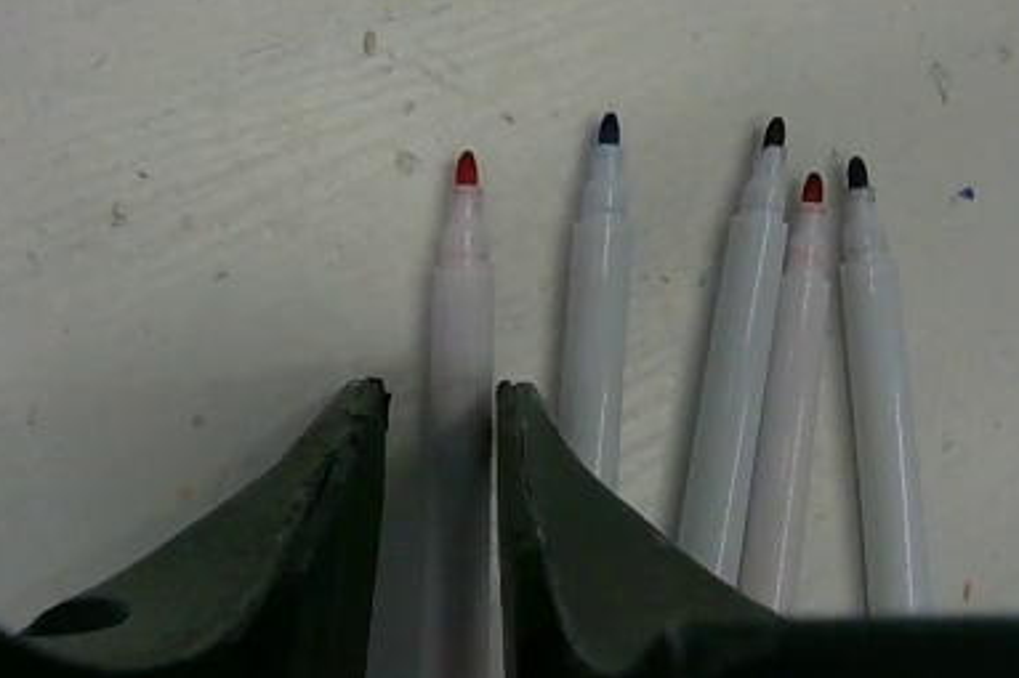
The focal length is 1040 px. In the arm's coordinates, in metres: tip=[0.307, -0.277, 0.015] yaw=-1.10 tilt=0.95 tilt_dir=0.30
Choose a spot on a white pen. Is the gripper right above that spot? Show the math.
White pen: pixel (727, 416)
Spot straight below the gripper: (449, 401)
Error right in the image ≈ 0.043 m
Error up in the image ≈ -0.003 m
Image right, in the arm's axes = (cos(yaw), sin(yaw)) = (cos(-1.10), sin(-1.10)) = (0.454, -0.891)
Image up, in the arm's axes = (-sin(yaw), cos(yaw)) = (0.891, 0.454)
Move = error right · image right + error up · image up = 0.043 · (0.454, -0.891) + (-0.003) · (0.891, 0.454) = (0.017, -0.040) m
Target = tip + move = (0.307, -0.277) + (0.017, -0.040) = (0.324, -0.317) m
Distance to move = √(0.017² + (-0.040)²) = 0.043 m
Lined up (within 0.02 m)? 0.043 ≥ 0.02, so no
